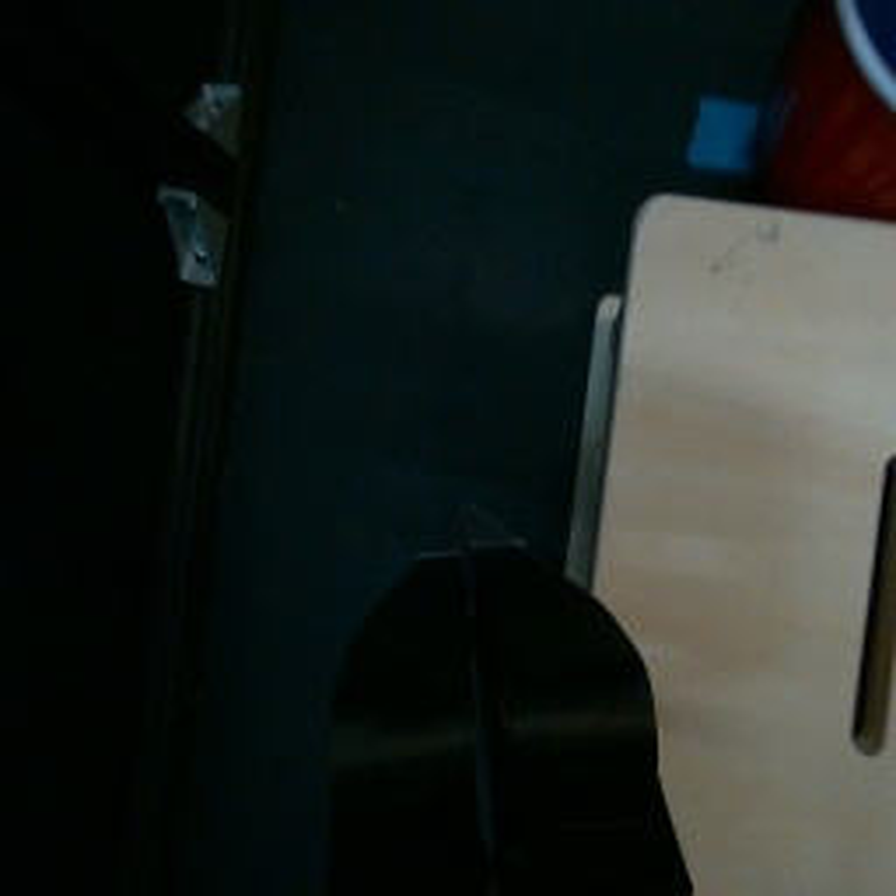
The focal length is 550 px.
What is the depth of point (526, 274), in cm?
29.9
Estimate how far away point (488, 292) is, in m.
0.30
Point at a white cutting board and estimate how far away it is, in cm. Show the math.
Position in the image: (754, 425)
Opposite edges: (600, 545), (873, 545)
Span in the image = 873 - 600 = 273 px
Real span: about 7.9 cm
Depth = focal length * real span / span in the image = 550 * 7.9 / 273 = 15.9 cm
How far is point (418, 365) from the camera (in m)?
0.31
